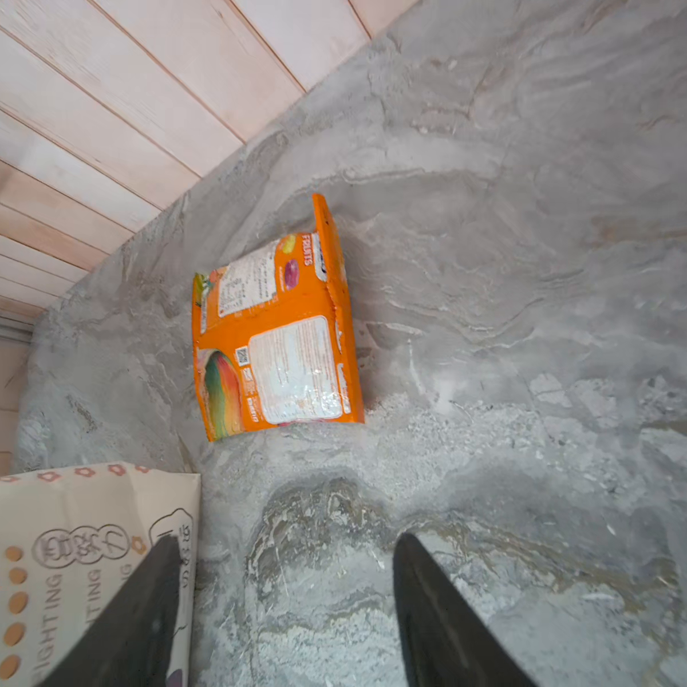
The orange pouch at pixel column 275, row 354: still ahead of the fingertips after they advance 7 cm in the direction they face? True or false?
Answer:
True
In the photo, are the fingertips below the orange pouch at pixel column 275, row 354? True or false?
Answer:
True
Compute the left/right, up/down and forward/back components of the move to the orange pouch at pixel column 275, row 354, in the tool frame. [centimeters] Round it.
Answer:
left by 1, then down by 3, then forward by 16
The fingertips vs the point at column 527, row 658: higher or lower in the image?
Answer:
Higher
